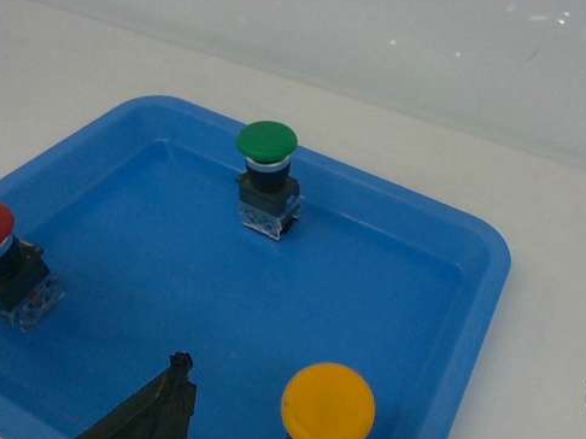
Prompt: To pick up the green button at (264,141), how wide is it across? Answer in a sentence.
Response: It measures about 3.6 cm.

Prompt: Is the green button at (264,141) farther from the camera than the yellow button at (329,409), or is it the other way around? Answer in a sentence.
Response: The green button is deeper.

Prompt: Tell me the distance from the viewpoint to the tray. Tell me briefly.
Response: About 32.9 cm from the camera.

